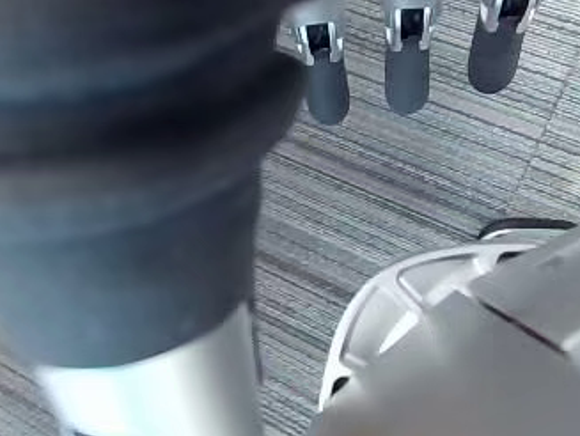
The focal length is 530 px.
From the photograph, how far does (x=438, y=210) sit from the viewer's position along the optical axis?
1.860 feet

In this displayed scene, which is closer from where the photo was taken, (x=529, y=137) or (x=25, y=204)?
(x=25, y=204)

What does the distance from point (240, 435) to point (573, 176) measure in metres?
0.538

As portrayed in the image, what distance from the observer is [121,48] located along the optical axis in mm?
43

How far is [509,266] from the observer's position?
120 millimetres

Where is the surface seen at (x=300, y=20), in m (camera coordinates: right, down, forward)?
(0.003, -0.050, 0.137)

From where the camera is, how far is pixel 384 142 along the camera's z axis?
1.905 feet

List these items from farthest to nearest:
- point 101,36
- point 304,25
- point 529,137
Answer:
point 529,137 → point 304,25 → point 101,36

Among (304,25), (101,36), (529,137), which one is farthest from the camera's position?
(529,137)

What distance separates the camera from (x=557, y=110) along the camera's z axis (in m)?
0.516

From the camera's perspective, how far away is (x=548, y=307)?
0.324 feet

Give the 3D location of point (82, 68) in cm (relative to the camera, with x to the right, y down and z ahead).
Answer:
(-1.6, -1.2, 4.2)

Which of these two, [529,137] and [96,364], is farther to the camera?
[529,137]

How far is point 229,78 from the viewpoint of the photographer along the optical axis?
50 mm

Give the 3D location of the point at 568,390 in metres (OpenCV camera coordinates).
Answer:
(0.041, 0.026, 0.078)

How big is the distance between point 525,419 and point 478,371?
0.49 inches

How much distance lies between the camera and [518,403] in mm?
80

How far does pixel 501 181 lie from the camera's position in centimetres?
54.1

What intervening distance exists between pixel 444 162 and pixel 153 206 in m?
0.544

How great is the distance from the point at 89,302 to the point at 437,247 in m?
0.549

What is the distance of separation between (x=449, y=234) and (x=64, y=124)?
554 mm

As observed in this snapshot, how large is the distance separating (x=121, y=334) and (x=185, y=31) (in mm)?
29
